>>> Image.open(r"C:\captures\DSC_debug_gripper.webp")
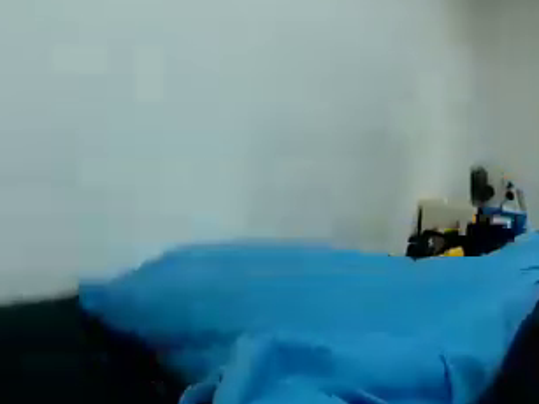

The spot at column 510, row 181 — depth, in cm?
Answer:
It's about 205.2 centimeters away.
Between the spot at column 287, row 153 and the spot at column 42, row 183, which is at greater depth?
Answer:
Probably the spot at column 287, row 153.
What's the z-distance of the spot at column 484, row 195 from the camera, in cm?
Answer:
210.4 centimeters, roughly.
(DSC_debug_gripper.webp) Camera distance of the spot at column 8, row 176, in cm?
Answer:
41.4 centimeters from the camera.
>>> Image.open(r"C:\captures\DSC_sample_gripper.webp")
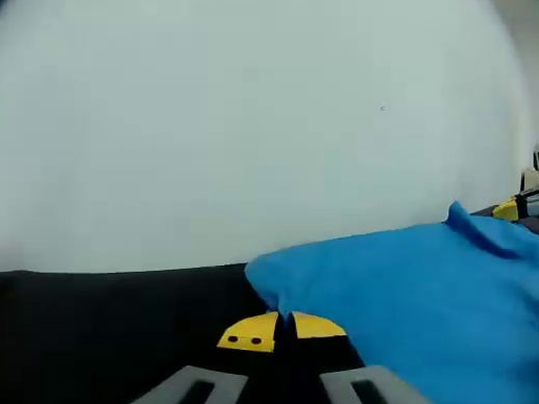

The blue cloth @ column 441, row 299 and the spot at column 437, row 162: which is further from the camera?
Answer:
My answer is the spot at column 437, row 162.
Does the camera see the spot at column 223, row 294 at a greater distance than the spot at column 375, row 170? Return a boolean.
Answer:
False
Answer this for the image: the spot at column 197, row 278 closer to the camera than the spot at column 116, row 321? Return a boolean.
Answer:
False
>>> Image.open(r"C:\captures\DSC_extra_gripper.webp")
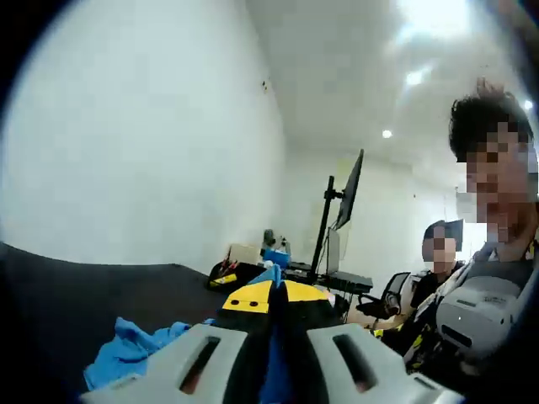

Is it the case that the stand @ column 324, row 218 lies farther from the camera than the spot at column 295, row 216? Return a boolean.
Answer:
False
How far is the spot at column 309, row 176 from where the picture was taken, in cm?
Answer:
It's 263.8 centimeters away.
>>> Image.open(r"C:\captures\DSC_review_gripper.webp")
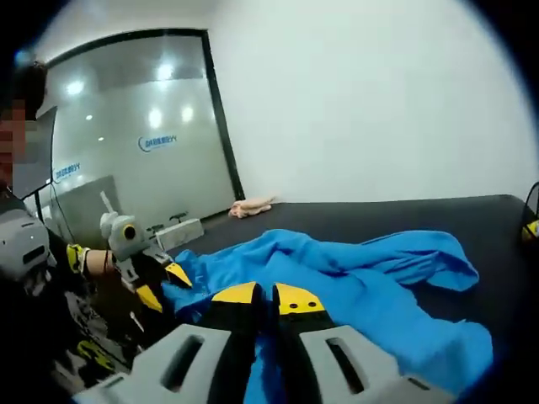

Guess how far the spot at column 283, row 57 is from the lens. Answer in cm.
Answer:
I'd estimate 58.4 centimeters.
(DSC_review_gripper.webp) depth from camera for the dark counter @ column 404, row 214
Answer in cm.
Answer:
About 34.4 centimeters from the camera.
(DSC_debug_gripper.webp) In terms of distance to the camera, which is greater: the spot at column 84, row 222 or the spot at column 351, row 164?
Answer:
The spot at column 351, row 164.
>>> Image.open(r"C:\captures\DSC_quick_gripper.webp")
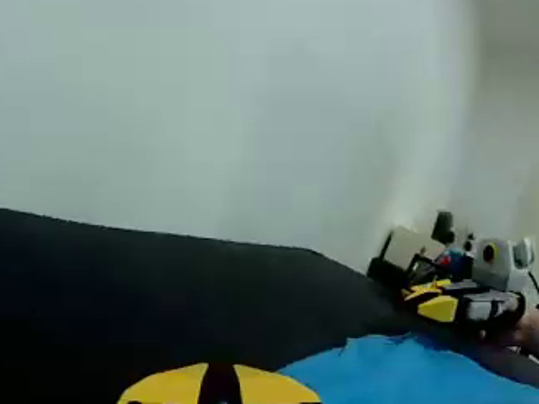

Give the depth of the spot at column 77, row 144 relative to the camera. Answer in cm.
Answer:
Roughly 37.0 centimeters from the viewpoint.
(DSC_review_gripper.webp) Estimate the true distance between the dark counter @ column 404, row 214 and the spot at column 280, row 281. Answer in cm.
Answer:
Roughly 35.2 centimeters.
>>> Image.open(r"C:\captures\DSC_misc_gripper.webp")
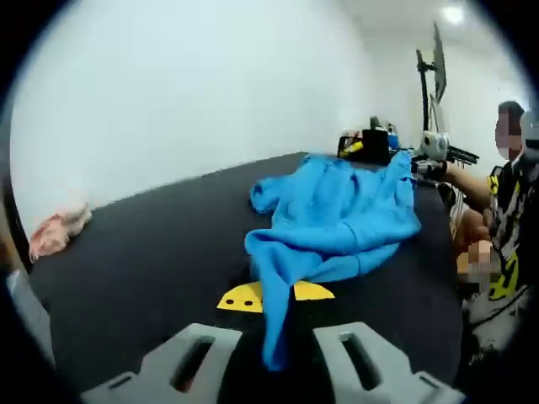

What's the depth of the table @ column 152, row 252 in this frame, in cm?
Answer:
Its depth is about 17.9 centimeters.
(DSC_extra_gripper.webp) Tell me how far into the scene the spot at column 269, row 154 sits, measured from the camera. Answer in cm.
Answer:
Roughly 193.6 centimeters.
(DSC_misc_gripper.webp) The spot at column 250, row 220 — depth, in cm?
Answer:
That's 25.4 centimeters.
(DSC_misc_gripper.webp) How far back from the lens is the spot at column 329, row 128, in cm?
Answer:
I'd say 113.8 centimeters.
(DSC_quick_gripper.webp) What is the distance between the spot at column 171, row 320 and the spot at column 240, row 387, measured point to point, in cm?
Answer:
Around 17.6 centimeters, point to point.
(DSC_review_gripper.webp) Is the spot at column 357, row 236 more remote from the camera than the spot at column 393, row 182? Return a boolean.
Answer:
False
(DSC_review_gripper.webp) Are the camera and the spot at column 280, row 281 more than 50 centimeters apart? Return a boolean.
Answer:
False
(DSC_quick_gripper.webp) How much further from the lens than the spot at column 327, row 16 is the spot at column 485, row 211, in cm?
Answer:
The gap is 141.5 centimeters.
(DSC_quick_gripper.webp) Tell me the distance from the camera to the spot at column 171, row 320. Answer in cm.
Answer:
Close to 25.2 centimeters.
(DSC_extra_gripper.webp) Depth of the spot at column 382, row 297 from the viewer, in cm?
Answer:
Close to 142.0 centimeters.
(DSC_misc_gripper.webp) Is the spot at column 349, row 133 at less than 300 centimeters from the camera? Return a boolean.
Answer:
True
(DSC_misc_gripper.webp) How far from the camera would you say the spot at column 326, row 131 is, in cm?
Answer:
I'd say 110.9 centimeters.
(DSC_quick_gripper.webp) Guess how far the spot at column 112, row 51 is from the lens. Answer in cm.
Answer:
That's 36.2 centimeters.
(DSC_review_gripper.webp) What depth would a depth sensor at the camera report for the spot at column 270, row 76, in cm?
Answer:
Around 68.1 centimeters.
